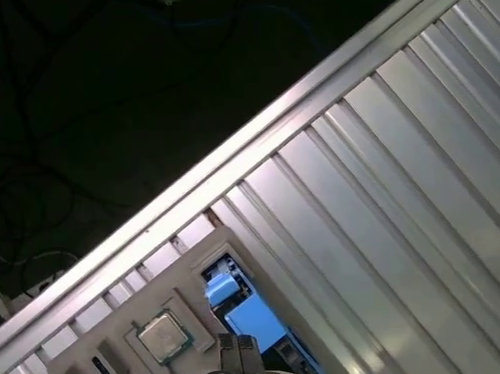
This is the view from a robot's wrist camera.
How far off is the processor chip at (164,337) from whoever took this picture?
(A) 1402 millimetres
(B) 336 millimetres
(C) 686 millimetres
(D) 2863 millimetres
B
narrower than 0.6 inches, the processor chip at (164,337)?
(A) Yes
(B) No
B
